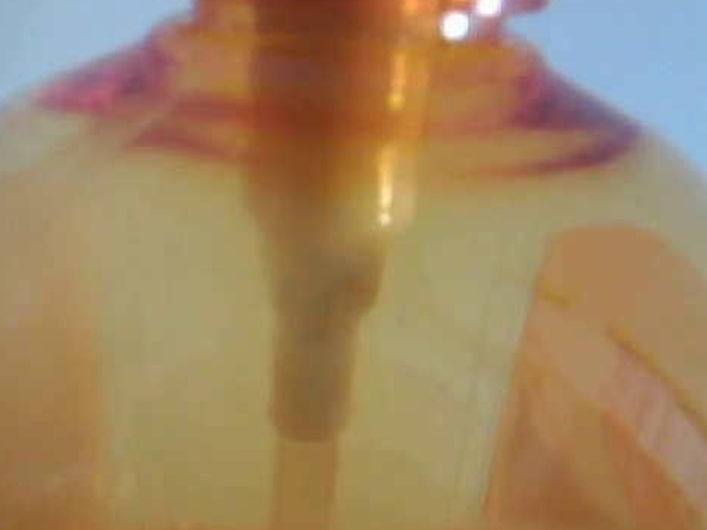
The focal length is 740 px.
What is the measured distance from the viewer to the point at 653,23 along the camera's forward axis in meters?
0.380

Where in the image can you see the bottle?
(324,321)

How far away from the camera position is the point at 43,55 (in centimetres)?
42.1

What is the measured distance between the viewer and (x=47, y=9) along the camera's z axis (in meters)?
0.410

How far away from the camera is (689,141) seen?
0.402m

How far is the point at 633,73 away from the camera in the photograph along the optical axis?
15.39 inches

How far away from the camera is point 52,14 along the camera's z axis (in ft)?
1.349

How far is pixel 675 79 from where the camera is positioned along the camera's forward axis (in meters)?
0.390
